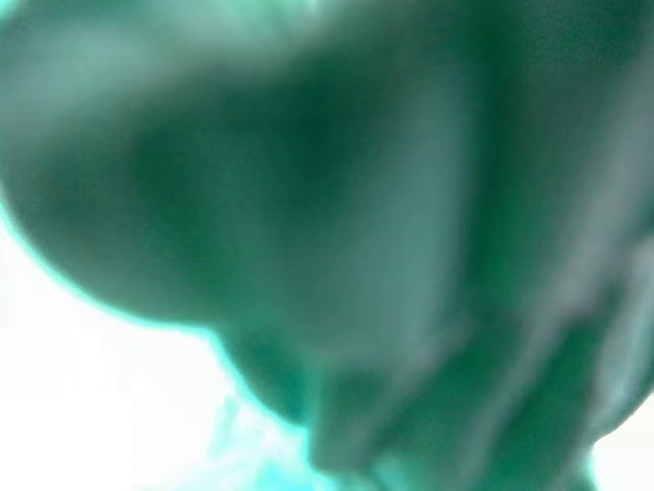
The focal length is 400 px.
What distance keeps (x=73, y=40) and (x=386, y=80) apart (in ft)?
0.173

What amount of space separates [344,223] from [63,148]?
0.051 m

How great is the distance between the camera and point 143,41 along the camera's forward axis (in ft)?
0.218

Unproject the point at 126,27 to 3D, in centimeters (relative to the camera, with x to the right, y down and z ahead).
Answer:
(-3.3, -3.7, 6.7)

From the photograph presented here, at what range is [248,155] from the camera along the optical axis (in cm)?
6.7

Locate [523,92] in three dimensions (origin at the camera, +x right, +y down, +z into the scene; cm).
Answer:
(3.0, -2.3, 6.0)

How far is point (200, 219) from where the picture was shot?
7.2 centimetres

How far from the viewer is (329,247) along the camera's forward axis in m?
0.068

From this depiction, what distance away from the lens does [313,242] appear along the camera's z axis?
0.067 meters

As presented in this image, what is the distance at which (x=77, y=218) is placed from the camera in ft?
0.239

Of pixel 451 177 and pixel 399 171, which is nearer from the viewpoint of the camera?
pixel 399 171

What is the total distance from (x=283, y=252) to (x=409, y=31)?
40mm

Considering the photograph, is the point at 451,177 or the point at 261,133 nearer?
the point at 261,133

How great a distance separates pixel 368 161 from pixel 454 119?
0.015 meters

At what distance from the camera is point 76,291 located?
0.077 meters

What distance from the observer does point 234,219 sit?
0.069 meters

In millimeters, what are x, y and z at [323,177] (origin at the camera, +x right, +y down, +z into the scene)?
(0, -11, 66)

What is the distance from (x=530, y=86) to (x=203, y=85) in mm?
52

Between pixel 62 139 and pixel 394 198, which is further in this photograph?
pixel 394 198

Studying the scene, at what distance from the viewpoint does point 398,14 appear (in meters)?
0.061

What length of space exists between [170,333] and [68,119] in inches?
1.67
